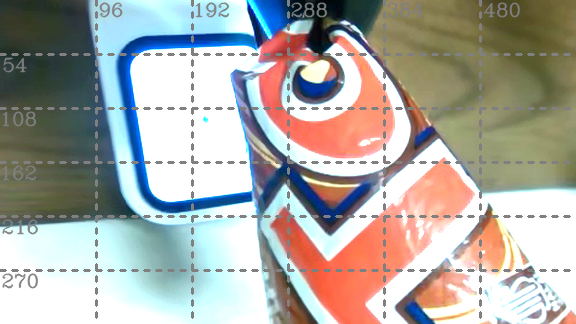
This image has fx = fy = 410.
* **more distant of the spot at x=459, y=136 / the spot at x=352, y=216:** the spot at x=459, y=136
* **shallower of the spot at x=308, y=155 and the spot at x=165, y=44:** the spot at x=308, y=155
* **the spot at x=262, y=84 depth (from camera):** 7 centimetres
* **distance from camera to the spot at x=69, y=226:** 30 centimetres
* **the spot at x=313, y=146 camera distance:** 7 centimetres
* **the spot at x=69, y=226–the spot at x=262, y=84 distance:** 28 centimetres
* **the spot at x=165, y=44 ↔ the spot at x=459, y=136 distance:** 26 centimetres
